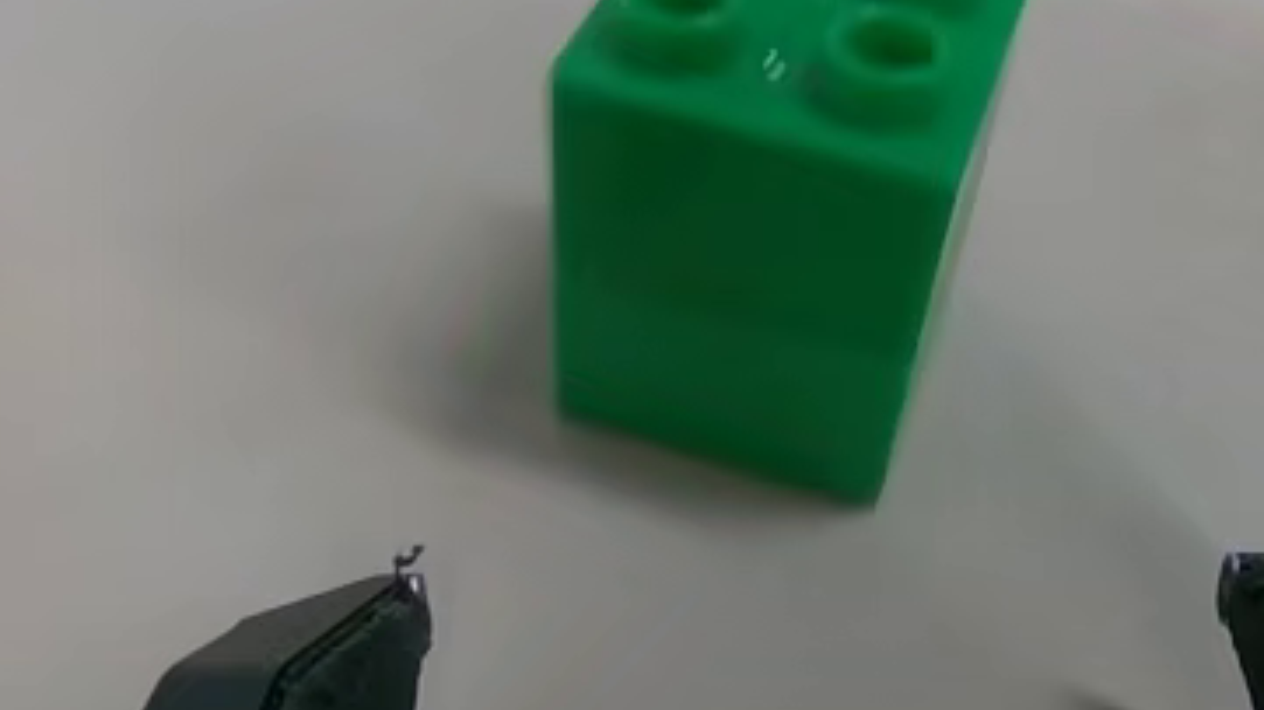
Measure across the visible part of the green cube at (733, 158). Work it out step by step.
Actual size ~ 3.1 cm
Edge pixels: (551, 106), (958, 224)
Apparent size = sqrt((958 - 551)**2 + (224 - 106)**2) = 424 px
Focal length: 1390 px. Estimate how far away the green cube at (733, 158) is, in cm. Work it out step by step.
Depth = focal length * actual size / apparent size = 1390 * 3.1 / 424 = 10.2 cm
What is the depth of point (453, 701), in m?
0.11
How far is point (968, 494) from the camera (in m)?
0.12
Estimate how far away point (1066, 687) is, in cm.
11.3
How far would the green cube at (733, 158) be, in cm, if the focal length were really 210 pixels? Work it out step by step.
Depth = focal length * actual size / apparent size = 210 * 3.1 / 424 = 1.5 cm
